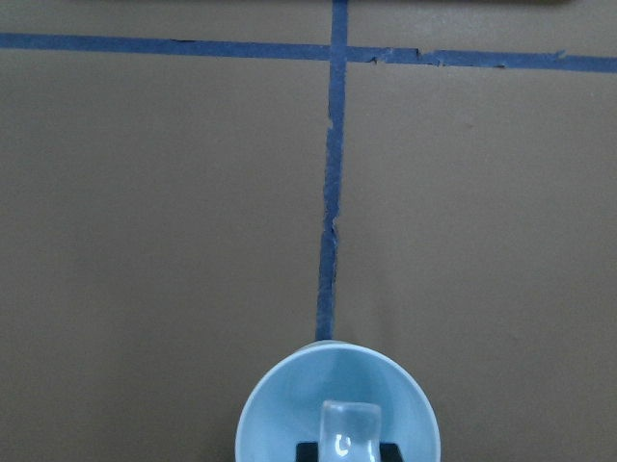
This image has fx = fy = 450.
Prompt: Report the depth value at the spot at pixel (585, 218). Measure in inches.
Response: 10.1 inches

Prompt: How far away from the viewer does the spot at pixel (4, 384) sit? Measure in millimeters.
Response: 250 millimeters

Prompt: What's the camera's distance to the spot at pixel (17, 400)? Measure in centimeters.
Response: 24.9 centimeters

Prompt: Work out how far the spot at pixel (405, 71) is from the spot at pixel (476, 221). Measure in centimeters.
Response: 9.9 centimeters

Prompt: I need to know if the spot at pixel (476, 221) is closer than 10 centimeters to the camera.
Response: nope

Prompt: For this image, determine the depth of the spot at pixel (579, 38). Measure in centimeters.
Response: 26.8 centimeters

